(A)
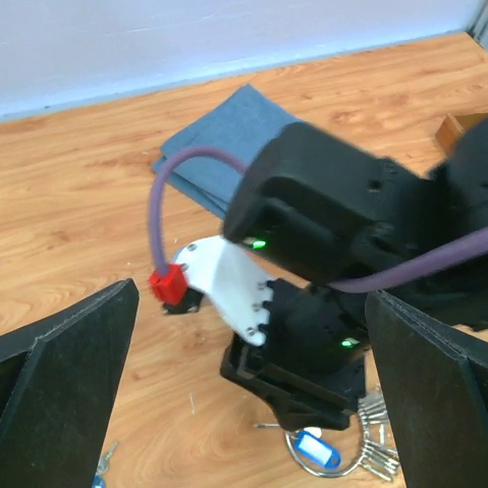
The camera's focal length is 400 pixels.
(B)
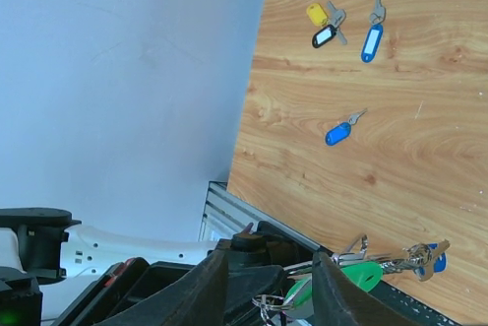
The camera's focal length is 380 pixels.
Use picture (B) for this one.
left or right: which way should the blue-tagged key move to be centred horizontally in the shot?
Left.
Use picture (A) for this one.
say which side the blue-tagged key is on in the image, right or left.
Right.
